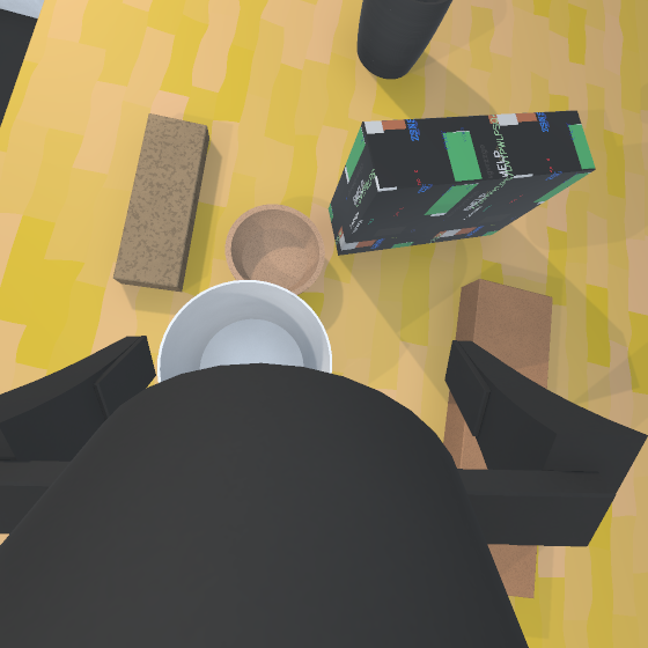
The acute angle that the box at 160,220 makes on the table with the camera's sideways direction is 84 degrees.
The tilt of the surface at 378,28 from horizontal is 87 degrees.
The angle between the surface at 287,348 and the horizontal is 0 degrees.
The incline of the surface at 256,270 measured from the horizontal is 0 degrees.
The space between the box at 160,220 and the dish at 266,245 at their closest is 32 mm.
